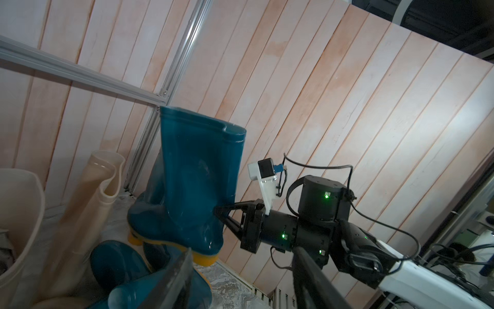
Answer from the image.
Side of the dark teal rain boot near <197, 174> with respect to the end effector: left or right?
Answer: left
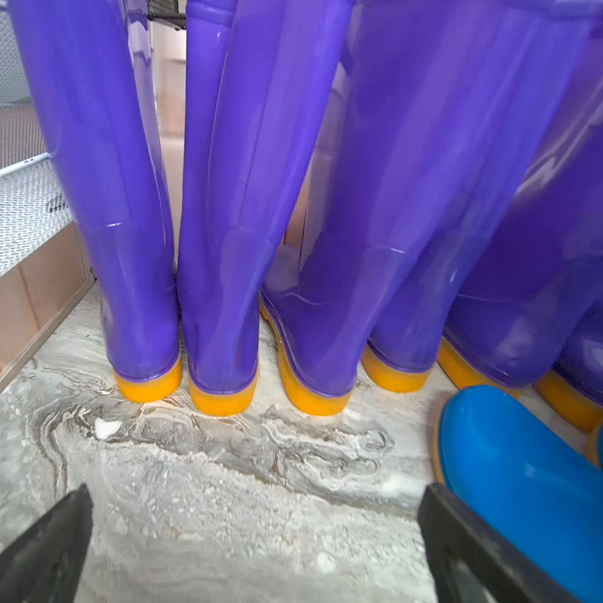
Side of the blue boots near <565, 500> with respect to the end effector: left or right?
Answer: right
